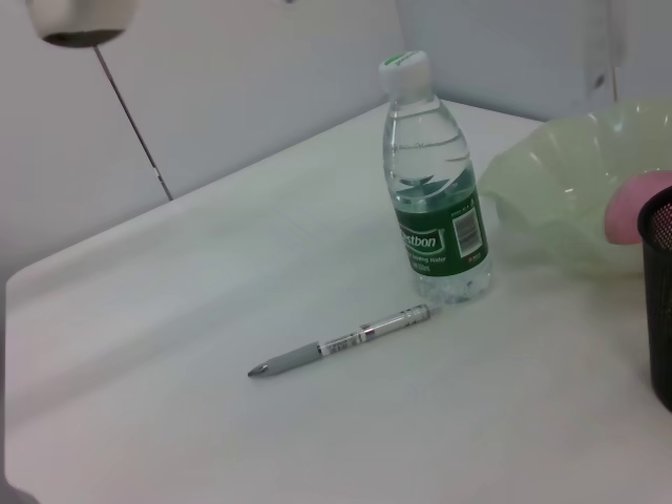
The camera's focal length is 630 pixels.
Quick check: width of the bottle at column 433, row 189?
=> around 5.9 centimetres
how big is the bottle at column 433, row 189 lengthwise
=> around 17.7 centimetres
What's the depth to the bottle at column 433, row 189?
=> around 41.8 centimetres
